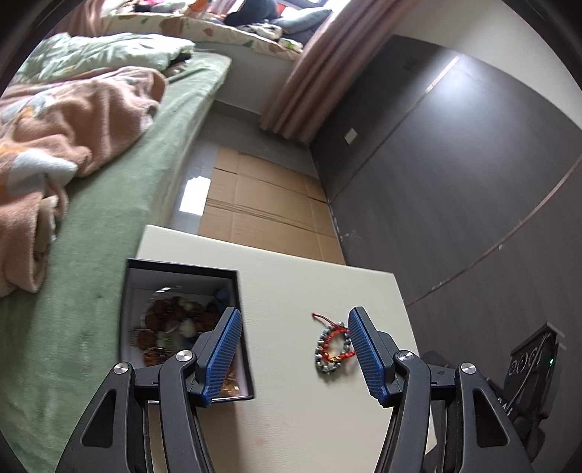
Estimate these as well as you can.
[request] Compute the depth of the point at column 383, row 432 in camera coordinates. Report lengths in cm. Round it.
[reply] Approximately 21 cm.
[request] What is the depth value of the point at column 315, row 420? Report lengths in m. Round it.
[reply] Depth: 0.19 m.
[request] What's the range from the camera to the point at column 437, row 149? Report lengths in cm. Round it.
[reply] It's 73 cm away.
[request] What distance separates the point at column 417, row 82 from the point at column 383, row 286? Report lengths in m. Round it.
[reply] Roughly 1.10 m in a straight line.
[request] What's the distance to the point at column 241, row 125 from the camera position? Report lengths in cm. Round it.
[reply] I'd estimate 148 cm.
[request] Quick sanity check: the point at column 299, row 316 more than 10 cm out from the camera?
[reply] yes
